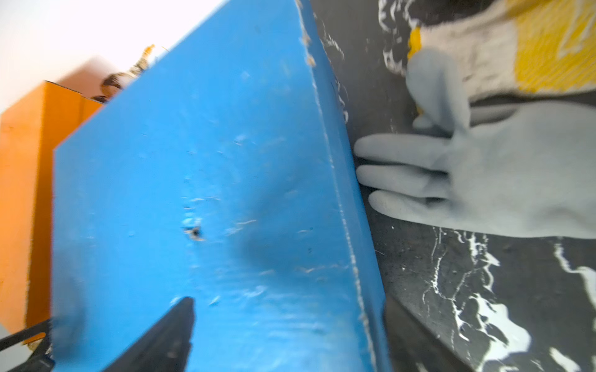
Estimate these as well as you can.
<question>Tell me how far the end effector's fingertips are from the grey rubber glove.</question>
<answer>Approximately 15.8cm</answer>
